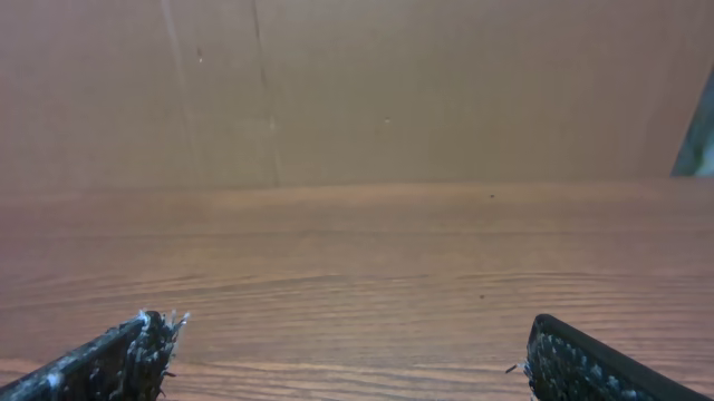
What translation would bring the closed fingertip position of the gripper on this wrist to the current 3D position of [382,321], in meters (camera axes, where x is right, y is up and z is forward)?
(0.027, -0.081, 0.246)

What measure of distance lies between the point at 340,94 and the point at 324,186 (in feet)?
0.523

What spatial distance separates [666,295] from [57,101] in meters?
0.891

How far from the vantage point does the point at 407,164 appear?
2.026 ft

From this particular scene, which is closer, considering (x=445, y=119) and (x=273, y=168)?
(x=445, y=119)

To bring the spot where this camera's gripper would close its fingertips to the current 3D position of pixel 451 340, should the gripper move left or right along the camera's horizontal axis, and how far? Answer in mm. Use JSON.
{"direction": "right", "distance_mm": 85}

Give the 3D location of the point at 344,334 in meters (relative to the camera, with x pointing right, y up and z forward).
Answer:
(-0.009, -0.123, 0.328)

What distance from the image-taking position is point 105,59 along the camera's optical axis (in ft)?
1.896

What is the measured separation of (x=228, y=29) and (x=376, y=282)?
439 mm

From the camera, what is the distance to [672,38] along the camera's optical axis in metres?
0.513

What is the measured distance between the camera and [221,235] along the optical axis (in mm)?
501

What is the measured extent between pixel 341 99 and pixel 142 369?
1.764 ft

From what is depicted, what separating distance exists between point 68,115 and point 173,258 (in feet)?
1.257

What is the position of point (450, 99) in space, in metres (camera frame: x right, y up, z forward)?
(0.152, 0.157, 0.570)

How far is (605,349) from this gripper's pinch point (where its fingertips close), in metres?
0.056

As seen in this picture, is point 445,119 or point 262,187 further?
point 262,187

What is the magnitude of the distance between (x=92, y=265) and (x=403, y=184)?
0.462 m

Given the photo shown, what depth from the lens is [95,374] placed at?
0.220 feet

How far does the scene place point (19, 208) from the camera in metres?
0.621

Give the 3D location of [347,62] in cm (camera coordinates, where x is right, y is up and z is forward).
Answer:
(-1.0, 21.0, 55.6)

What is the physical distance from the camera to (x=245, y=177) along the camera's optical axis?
64.7cm

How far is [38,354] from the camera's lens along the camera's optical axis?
1.071 feet

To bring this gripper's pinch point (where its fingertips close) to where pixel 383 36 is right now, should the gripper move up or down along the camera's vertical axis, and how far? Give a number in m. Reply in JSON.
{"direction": "up", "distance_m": 0.278}

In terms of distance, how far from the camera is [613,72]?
0.538 metres

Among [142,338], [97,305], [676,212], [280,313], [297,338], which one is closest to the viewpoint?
[142,338]

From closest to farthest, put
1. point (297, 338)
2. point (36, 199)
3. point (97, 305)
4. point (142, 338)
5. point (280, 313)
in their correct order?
point (142, 338) → point (297, 338) → point (280, 313) → point (97, 305) → point (36, 199)

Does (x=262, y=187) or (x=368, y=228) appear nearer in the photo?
(x=368, y=228)
